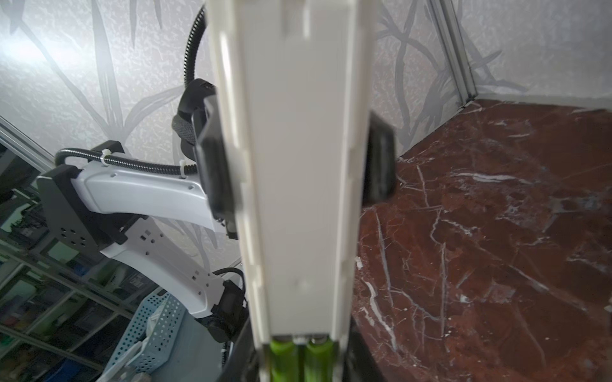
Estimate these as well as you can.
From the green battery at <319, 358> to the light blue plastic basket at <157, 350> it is 80.0cm.
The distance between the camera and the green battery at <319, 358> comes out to 6.6cm.
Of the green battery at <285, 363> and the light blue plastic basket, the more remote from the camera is the light blue plastic basket.
